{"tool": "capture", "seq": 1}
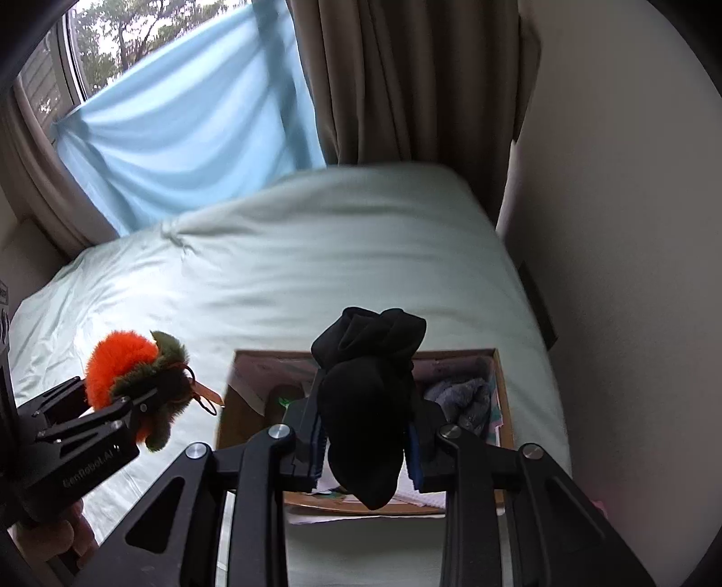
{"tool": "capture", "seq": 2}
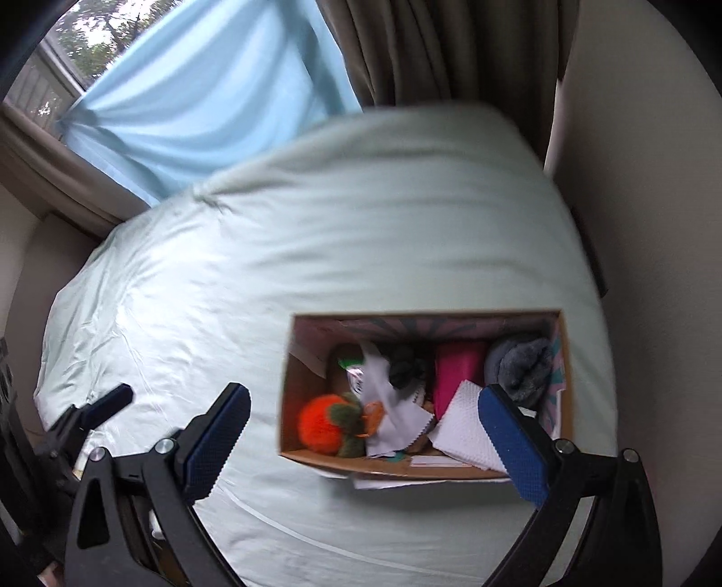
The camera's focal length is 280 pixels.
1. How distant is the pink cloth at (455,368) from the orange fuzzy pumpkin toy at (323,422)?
About 15.9 cm apart.
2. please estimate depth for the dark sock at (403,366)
The depth is 31.0 cm.
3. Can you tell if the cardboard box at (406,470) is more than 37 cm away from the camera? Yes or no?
no
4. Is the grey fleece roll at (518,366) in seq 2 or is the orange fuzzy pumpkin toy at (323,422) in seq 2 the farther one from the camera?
The orange fuzzy pumpkin toy is the more distant one.
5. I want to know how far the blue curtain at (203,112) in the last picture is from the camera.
68.1 cm or so.
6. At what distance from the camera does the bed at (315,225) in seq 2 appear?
Estimated at 50.2 cm.
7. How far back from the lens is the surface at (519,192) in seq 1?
The surface at (519,192) in seq 1 sits about 62.5 cm away.
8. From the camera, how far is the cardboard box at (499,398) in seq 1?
Maybe 25.1 cm.
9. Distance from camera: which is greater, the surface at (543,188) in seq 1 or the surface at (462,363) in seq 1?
The surface at (543,188) in seq 1, it's more distant.
